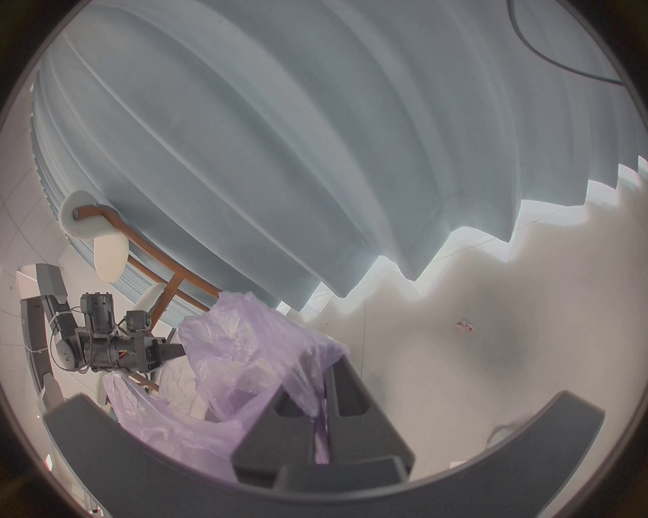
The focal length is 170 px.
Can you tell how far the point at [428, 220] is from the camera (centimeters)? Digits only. 30.9
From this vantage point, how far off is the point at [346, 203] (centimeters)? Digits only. 34.1
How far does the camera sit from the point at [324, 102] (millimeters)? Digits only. 181
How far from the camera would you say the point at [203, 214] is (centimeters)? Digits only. 36.4
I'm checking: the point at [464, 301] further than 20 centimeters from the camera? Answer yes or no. Yes.
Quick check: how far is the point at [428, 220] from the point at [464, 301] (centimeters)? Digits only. 17.3
